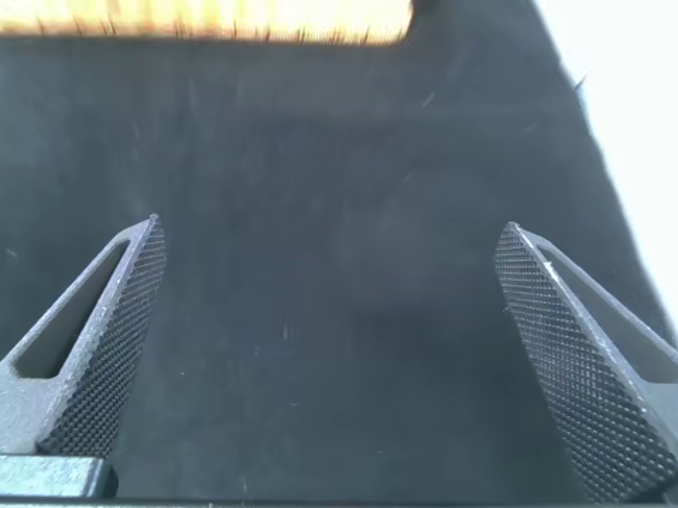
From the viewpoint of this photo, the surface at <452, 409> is 268 mm away.
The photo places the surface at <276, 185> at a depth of 330 mm.
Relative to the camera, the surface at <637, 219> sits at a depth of 344 mm.
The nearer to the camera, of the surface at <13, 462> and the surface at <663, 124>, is the surface at <13, 462>.
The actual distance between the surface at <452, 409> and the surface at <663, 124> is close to 303 mm.
